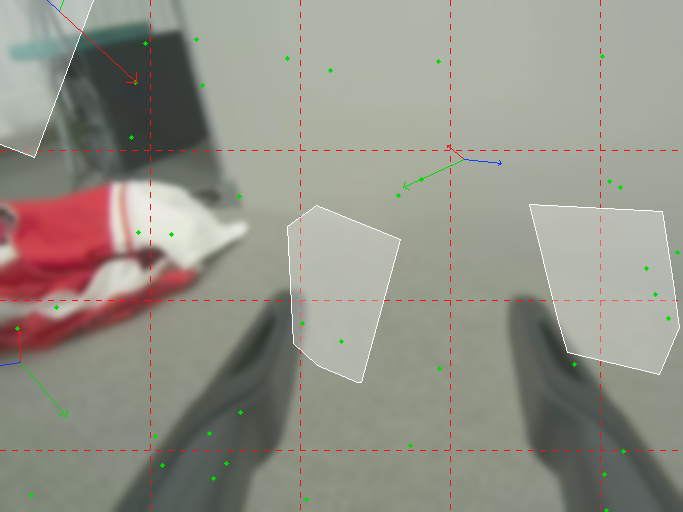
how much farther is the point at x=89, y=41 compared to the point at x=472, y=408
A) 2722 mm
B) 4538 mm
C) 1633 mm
C) 1633 mm
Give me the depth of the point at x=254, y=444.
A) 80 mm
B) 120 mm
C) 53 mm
A) 80 mm
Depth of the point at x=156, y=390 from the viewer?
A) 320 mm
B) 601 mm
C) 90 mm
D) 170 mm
A) 320 mm
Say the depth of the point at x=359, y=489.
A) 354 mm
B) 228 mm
B) 228 mm
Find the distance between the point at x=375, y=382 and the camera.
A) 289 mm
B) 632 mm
A) 289 mm
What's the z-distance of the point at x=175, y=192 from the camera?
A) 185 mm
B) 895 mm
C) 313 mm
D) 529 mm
D) 529 mm
